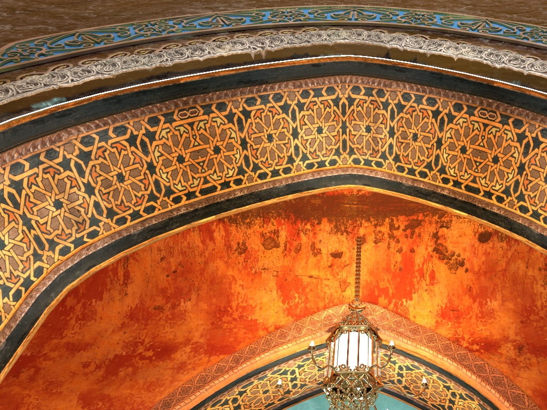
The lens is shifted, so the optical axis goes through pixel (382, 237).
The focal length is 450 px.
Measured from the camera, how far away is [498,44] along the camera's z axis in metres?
3.52

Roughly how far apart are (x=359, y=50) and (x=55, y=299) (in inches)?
103

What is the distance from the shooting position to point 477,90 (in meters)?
3.06

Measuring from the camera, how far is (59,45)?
10.5 feet

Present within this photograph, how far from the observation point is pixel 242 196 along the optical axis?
3.62 metres

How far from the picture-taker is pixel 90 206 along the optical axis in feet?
9.59

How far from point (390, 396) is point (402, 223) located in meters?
2.33

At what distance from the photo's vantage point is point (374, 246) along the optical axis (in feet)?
18.0

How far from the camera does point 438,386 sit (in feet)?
17.4

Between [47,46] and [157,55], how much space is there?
1046 millimetres

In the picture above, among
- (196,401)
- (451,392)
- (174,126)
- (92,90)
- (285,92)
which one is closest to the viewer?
(92,90)

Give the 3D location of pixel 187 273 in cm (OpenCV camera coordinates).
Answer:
(-233, 42, 544)

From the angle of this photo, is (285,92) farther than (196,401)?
No

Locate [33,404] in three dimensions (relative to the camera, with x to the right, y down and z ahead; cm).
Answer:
(-348, 167, 457)

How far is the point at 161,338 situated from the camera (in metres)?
5.18

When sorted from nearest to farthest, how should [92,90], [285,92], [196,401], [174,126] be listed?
[92,90] → [174,126] → [285,92] → [196,401]

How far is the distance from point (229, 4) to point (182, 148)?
1.85m

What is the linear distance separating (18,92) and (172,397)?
129 inches

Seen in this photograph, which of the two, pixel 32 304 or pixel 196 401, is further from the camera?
pixel 196 401

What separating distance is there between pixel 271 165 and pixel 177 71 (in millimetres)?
936

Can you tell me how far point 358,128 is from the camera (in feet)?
11.8

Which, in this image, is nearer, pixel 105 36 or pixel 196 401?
pixel 105 36

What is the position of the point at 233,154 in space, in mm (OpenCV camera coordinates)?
(-1117, -619, 3368)
